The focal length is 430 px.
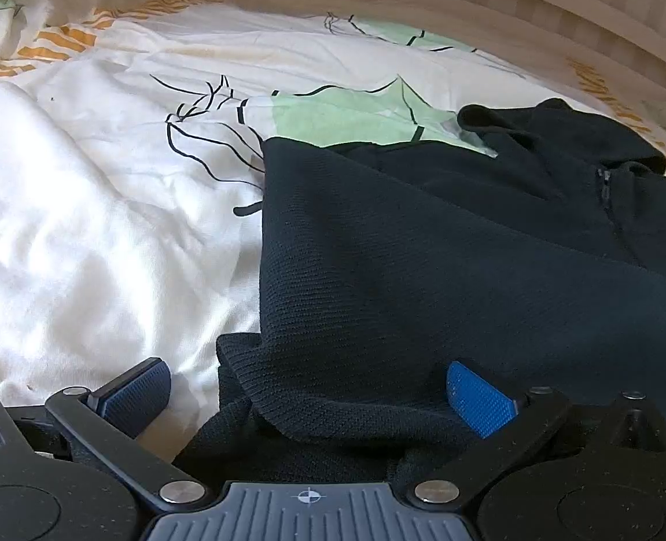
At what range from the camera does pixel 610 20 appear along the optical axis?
31.06 inches

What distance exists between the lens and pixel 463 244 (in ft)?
0.588

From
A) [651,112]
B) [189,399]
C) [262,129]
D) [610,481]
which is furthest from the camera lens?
[651,112]

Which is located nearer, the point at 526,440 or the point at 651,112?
the point at 526,440

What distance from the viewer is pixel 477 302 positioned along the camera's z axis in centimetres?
15.6

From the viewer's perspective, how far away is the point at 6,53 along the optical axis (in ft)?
1.168

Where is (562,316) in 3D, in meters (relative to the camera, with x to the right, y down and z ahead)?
(0.088, 0.017, 0.149)

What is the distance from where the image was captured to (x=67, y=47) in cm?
38.5

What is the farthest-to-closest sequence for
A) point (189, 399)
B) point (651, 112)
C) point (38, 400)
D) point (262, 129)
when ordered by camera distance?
point (651, 112) > point (262, 129) > point (189, 399) > point (38, 400)

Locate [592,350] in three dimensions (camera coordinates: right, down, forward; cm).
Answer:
(9.6, 2.9, 13.6)

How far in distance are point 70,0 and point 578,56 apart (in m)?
1.081

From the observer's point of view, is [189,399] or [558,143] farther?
[558,143]

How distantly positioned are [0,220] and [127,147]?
81 millimetres

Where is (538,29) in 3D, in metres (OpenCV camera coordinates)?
(0.514, -0.584, 0.854)

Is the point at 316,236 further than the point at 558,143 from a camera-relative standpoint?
No

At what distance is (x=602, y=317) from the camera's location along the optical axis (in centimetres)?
14.4

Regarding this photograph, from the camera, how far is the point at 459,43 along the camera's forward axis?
2.066ft

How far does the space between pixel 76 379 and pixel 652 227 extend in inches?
13.84

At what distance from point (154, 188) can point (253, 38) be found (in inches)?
12.78

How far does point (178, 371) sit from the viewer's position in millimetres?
124

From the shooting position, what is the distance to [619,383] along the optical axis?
0.132 m

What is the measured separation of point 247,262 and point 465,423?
0.092 meters

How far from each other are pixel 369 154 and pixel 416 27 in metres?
0.629
